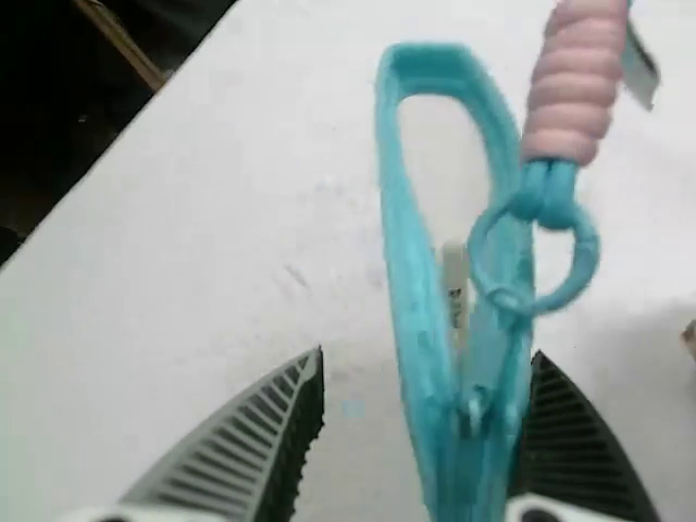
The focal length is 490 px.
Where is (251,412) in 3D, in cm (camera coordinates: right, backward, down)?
(-2.0, -10.5, 3.2)

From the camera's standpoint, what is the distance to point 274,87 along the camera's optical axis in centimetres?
43.2

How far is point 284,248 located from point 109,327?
171 millimetres

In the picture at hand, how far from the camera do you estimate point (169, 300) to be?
1.319 feet

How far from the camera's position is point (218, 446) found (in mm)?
96

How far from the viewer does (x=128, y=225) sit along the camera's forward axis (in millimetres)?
447

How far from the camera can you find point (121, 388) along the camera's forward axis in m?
0.391

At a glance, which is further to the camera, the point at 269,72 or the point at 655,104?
the point at 269,72

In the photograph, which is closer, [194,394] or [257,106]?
[194,394]

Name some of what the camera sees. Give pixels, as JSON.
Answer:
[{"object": "zipper ring", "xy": [533, 256]}, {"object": "white pen", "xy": [454, 285]}]

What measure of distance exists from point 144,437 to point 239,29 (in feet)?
1.225

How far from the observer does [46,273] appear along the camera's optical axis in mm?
469

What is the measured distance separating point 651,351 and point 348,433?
0.596 ft

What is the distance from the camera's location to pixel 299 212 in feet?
1.252

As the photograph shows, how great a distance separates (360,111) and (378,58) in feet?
0.160

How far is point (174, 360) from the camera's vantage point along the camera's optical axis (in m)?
0.382

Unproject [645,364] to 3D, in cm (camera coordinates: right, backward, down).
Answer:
(16.1, -26.7, 5.5)

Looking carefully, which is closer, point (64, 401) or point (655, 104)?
point (655, 104)
